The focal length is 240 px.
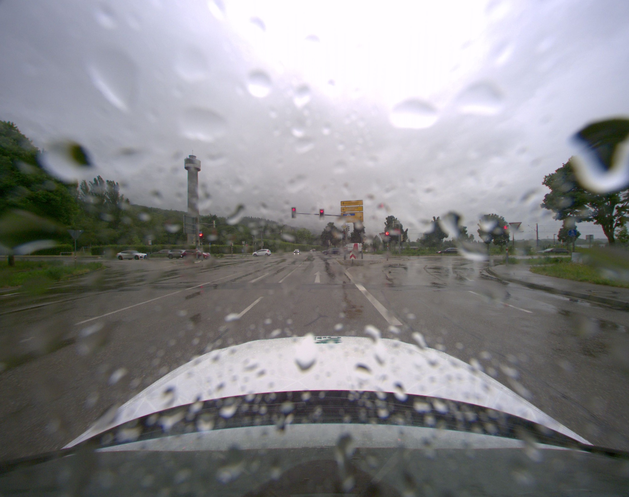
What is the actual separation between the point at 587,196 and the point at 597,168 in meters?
2.00

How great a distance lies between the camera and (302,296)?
24.1 feet

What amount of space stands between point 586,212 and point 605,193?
3462mm

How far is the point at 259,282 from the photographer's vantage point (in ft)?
32.5

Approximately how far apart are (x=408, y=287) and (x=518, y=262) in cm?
1974

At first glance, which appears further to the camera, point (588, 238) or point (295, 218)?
point (588, 238)

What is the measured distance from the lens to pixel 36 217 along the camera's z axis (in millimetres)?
24369

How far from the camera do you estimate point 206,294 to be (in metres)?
7.87

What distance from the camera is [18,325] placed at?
4.95 metres

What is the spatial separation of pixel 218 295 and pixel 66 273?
13.9 m

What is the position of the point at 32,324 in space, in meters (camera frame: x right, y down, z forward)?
(-6.08, 1.62, 4.99)

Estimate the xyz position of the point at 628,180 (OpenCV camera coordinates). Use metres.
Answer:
(21.82, -4.62, 16.60)

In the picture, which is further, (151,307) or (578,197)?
(578,197)

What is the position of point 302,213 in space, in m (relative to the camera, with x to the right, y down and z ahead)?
(-1.91, -3.98, 28.25)

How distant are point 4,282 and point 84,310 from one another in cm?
982

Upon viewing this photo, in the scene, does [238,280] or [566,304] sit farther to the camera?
[238,280]

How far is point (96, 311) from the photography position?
5.92m

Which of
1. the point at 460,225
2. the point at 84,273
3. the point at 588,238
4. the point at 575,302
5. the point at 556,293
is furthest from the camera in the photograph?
the point at 460,225

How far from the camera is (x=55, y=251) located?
55984 mm

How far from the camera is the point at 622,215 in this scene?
18903mm

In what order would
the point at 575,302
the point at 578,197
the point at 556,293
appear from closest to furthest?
1. the point at 575,302
2. the point at 556,293
3. the point at 578,197

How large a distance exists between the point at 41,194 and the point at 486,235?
229ft

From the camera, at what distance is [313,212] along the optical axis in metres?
28.3
